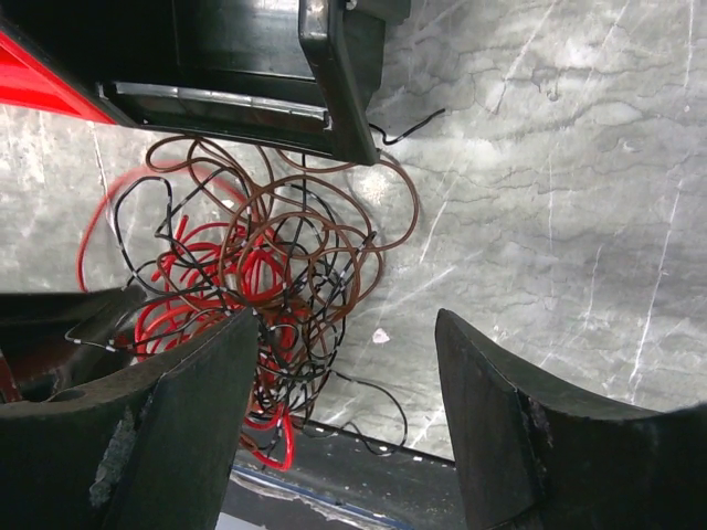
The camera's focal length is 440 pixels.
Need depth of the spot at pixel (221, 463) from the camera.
Around 108 mm
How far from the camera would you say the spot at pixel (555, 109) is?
Around 161 mm
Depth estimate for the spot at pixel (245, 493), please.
Around 319 mm
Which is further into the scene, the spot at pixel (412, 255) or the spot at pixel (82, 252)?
The spot at pixel (82, 252)
